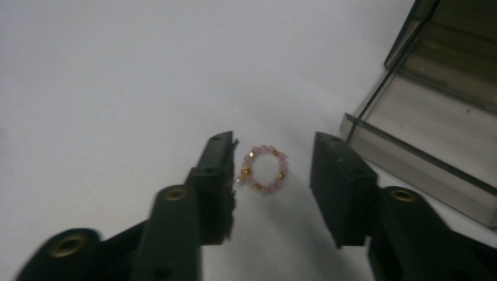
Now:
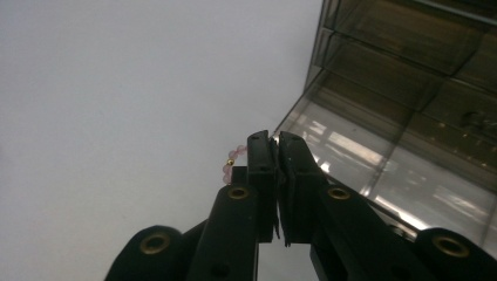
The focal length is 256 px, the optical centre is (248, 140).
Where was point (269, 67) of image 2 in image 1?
[332, 35]
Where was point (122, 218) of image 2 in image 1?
hidden
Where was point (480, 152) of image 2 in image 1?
out of view
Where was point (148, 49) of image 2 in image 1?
[180, 19]
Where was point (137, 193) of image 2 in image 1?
hidden
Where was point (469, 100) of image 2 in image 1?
out of view
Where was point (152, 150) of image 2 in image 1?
[189, 136]
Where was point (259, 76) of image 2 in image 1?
[321, 46]
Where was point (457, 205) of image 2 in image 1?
out of view
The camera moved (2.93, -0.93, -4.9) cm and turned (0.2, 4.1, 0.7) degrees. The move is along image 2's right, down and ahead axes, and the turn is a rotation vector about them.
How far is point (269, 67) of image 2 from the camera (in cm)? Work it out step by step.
Same point in image 1: (332, 35)
Lens distortion: small
Corrected for the turn = (332, 35) rotated by (-0.2, -4.1, -0.7) degrees = (311, 37)
Shift in x = 311 - 269 = 42 px
Pixels from centre = 311 - 248 = 63 px
Depth = (focal length × move right - pixels from centre × move ahead) / shift = (256 × 2.93 - 63 × (-4.9)) / 42 = (750.08 - (-308.7)) / 42 = 1058.78 / 42 = 25.2 cm
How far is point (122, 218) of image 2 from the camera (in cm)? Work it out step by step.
Same point in image 1: hidden, so can't triangulate
Depth ≈ 18.2 cm
